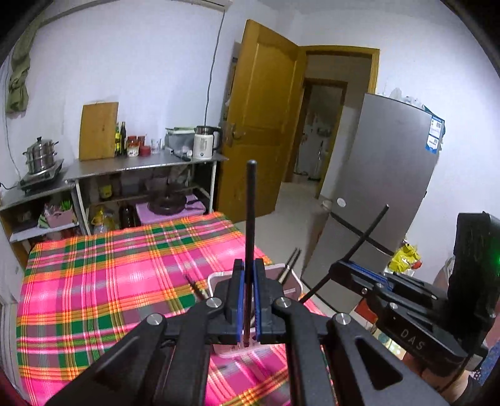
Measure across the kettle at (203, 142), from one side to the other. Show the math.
True size ≈ 18.4 cm
Opposite edges: (193, 141), (219, 144)
Size in pixels = sqrt((219 - 193)^2 + (144 - 141)^2) = 26 px
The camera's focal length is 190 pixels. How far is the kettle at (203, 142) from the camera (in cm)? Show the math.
Depth = focal length * true size / size in pixels = 190 * 18.4 / 26 = 134.5 cm
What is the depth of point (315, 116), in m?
3.239
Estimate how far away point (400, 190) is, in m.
0.738
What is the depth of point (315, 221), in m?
2.326
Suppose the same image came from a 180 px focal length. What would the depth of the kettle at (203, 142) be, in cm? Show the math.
Depth = focal length * true size / size in pixels = 180 * 18.4 / 26 = 127.4 cm
